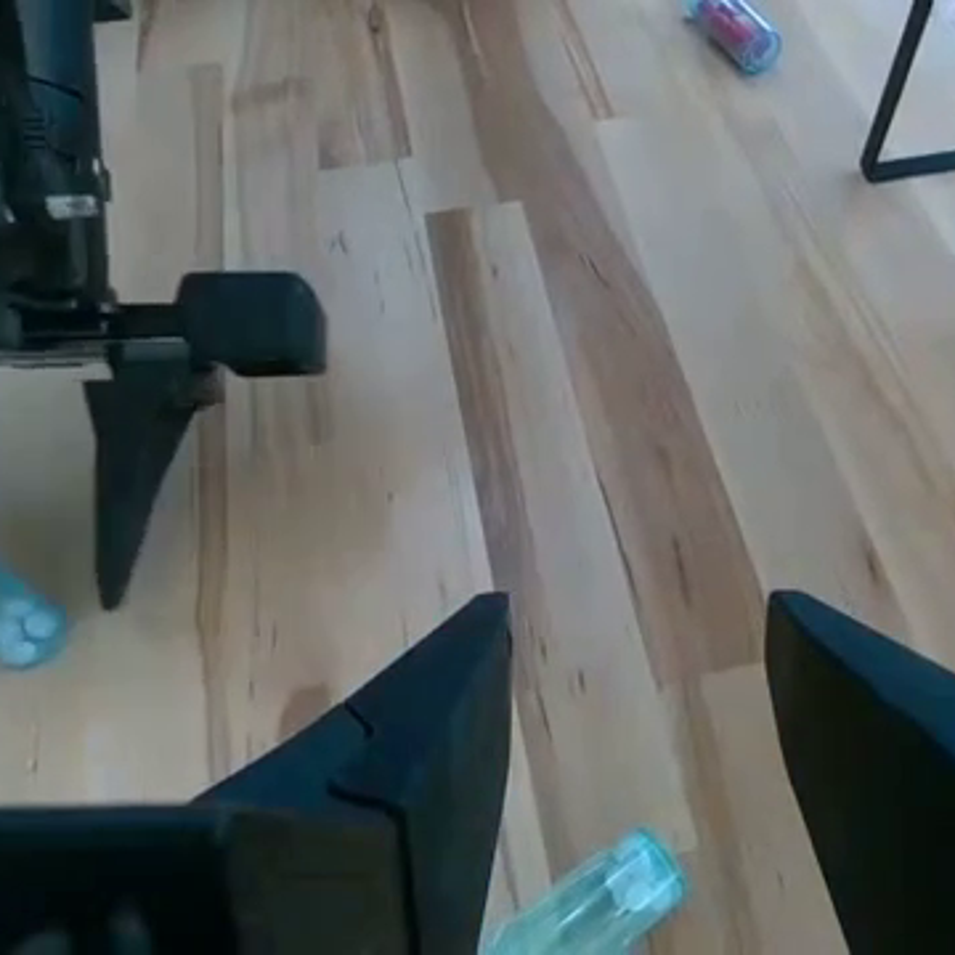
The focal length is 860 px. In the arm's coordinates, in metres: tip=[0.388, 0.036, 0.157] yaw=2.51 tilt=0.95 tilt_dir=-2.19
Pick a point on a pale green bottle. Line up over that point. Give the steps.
Pale green bottle: pixel (582, 905)
Going straight down, the gripper lands at: (622, 850)
Error right in the picture ~ -0.011 m
Error up in the picture ~ -0.013 m
Picture right, in the arm's axes = (cos(yaw), sin(yaw)) = (cos(2.51), sin(2.51)) = (-0.807, 0.590)
Picture up, in the arm's axes = (-sin(yaw), cos(yaw)) = (-0.590, -0.807)
Move = error right * picture right + error up * picture up = -0.011 * (-0.807, 0.590) + (-0.013) * (-0.590, -0.807) = (0.017, 0.004) m
Goal = tip + move = (0.388, 0.036) + (0.017, 0.004) = (0.405, 0.040) m
Distance to move = sqrt(0.017**2 + 0.004**2) = 0.017 m
Lined up to begin with (within 0.02 m)? 0.017 < 0.02, so yes
